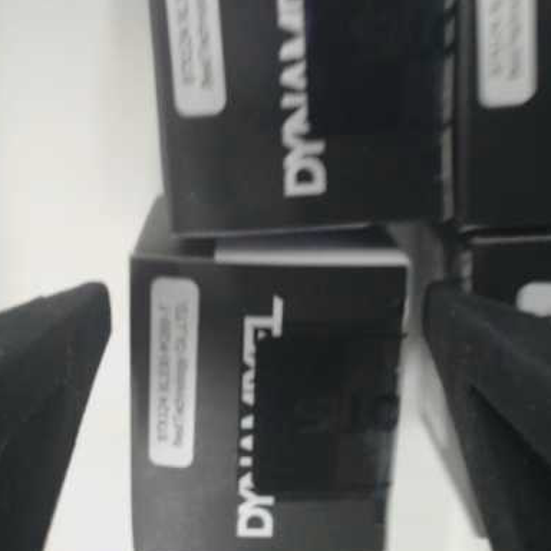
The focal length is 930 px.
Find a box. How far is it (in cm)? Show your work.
Position in the image: (267, 337)
Edge pixels: (132, 377), (397, 397)
Span in the image = √((397 - 132)² + (397 - 377)²) = 266 px
True span ≈ 4.5 cm
Depth = focal length · true span / span in the image = 930 · 4.5 / 266 = 15.7 cm
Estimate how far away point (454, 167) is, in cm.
14.8
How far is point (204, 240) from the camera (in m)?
0.155
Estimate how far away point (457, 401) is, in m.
0.144
